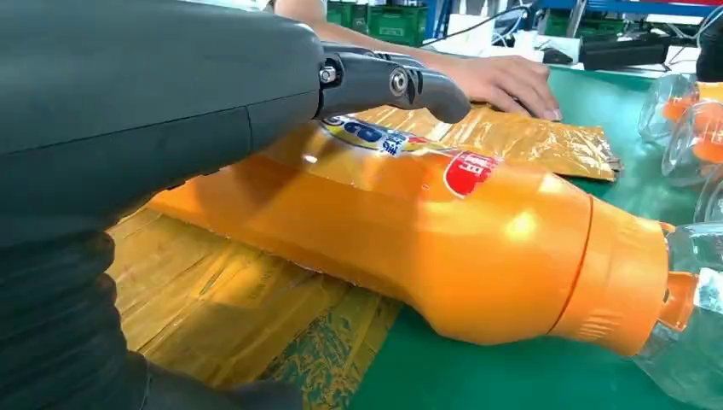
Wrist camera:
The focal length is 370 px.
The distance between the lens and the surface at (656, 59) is sixty-four centimetres.
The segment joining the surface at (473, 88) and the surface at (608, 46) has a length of forty-four centimetres.
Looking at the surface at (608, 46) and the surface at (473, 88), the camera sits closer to the surface at (473, 88).
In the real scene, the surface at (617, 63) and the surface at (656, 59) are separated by six centimetres, point to point.
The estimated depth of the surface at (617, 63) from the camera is sixty-five centimetres.
